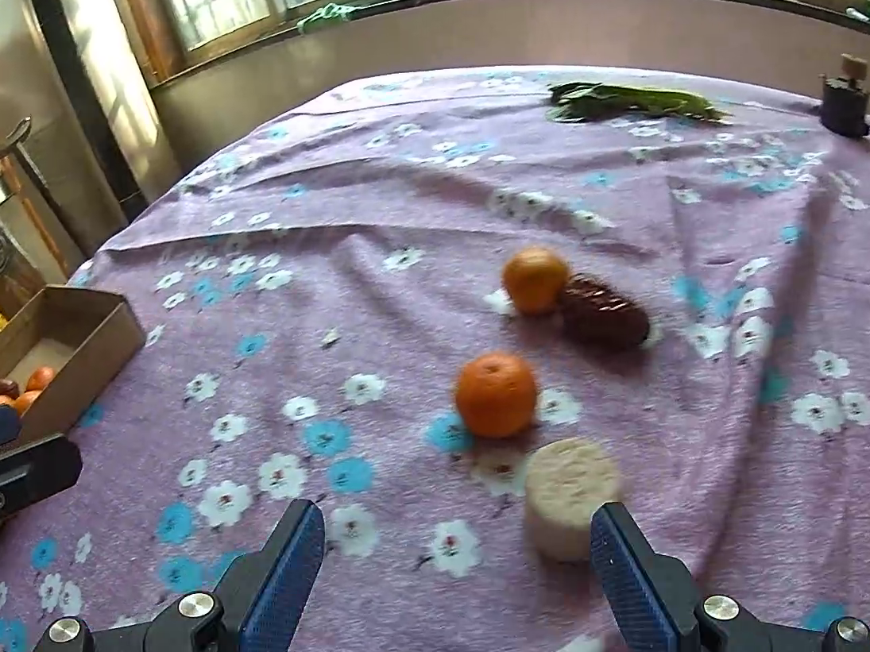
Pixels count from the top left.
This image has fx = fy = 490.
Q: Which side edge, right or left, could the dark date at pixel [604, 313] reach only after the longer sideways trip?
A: Left.
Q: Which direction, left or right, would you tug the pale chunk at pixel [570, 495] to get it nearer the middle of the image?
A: Left.
